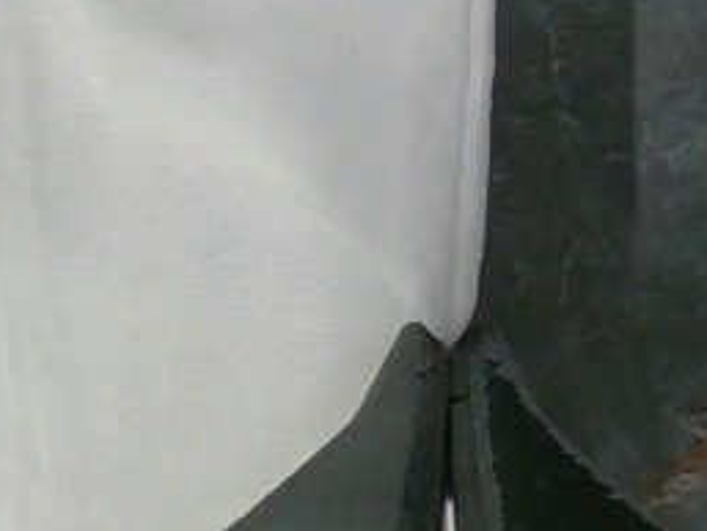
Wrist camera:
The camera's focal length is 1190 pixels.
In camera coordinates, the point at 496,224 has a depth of 16.2 cm.
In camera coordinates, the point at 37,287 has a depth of 19.4 cm.
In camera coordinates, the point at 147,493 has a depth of 19.4 cm.
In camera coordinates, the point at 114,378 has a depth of 19.2 cm.
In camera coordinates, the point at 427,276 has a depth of 16.7 cm.
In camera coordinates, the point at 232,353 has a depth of 18.3 cm.
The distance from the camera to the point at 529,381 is 16.5 cm.
